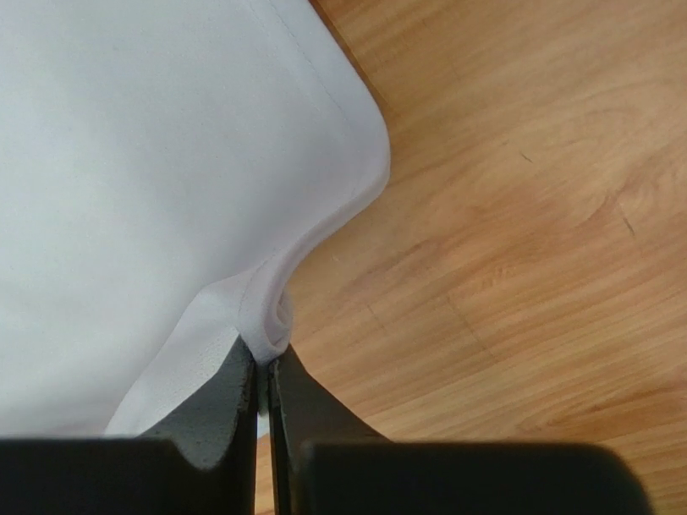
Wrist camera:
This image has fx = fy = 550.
Q1. Camera distance of pixel 393,220? I need it in meters. Leave out the unit.
A1. 0.203

Q2. What's the distance to pixel 604,121 from the camera position? I need it in meters. Leave out the unit.
A2. 0.179

Q3. How much distance separates the camera from pixel 103,282? I need it in meters. Leave out the unit.
A3. 0.237

Q4. Is pixel 405,189 more distant from the camera than 0.12 m?
A4. yep

Q5. What is the Euclidean distance between pixel 34,19 and pixel 393,220? I need it in meters. Leave out the unit.
A5. 0.152

Q6. Determine whether pixel 441,413 is positioned farther from the camera than pixel 34,19.
A6. yep

